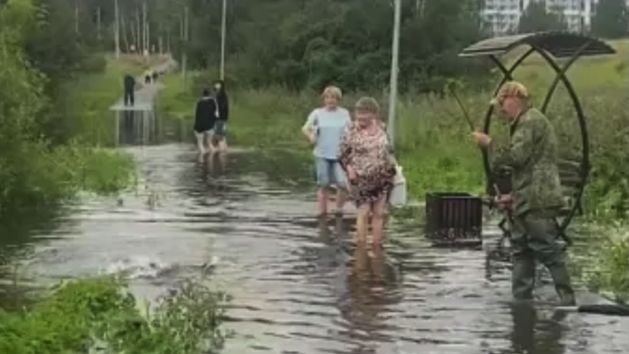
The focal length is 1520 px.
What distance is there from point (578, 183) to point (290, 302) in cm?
382

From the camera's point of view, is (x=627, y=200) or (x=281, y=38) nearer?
(x=627, y=200)

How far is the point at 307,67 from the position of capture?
57844 mm

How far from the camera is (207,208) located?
19719mm

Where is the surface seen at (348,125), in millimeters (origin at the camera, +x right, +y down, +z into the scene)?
(378, -580, 17062)

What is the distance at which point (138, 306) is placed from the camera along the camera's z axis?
11.0 meters

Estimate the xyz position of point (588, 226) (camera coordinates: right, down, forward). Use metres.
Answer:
(3.10, 0.56, 17.19)

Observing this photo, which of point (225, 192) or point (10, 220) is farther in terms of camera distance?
point (225, 192)

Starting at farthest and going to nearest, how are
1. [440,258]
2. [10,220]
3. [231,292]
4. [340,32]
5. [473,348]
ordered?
[340,32]
[10,220]
[440,258]
[231,292]
[473,348]

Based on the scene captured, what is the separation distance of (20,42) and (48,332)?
1035 centimetres

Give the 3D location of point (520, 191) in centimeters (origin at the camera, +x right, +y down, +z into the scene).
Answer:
(159, 11, 1170)

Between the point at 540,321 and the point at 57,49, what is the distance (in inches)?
1735

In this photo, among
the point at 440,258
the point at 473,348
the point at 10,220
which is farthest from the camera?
the point at 10,220

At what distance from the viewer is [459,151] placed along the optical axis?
26.5 metres

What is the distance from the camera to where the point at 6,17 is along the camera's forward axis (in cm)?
1878

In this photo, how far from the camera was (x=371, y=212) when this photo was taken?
15.6 metres

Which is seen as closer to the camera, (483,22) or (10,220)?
(10,220)

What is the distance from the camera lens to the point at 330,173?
18.5 m

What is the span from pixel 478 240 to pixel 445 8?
129 feet

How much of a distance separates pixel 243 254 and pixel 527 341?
16.4 ft

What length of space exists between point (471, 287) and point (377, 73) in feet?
136

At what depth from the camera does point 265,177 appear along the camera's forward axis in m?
25.7

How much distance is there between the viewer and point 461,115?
28.8 metres
